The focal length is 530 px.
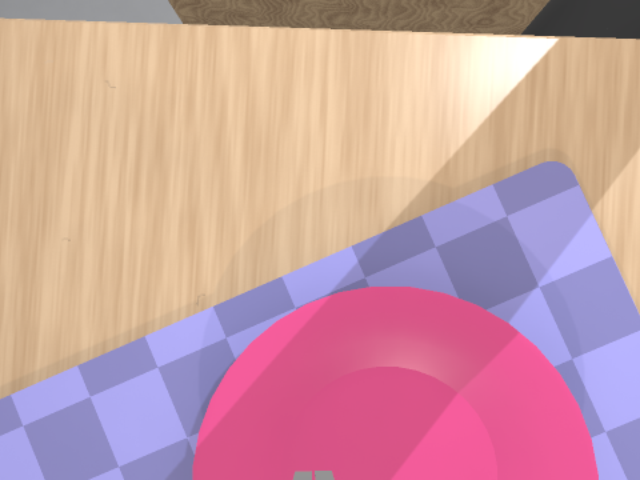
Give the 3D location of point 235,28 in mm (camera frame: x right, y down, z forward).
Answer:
(-42, -105, 261)

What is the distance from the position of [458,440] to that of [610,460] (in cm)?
7.1

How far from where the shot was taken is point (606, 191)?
0.254m

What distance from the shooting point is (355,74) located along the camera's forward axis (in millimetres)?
259

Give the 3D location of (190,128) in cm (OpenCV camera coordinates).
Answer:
(-6.5, -5.5, 26.0)

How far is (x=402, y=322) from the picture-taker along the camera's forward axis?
239mm

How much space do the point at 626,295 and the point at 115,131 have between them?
0.258m

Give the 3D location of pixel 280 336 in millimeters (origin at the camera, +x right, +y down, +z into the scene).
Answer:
(-18, 43, 236)

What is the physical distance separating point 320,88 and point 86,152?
0.398 feet

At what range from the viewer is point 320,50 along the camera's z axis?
0.851 feet

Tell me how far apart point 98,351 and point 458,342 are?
6.81 inches

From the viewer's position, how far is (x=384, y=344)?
0.243 meters

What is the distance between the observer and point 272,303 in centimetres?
25.4

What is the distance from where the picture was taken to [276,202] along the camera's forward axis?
0.258m

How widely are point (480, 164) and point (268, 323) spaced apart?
0.127m

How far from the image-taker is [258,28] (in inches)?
10.26

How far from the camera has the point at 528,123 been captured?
0.840 ft
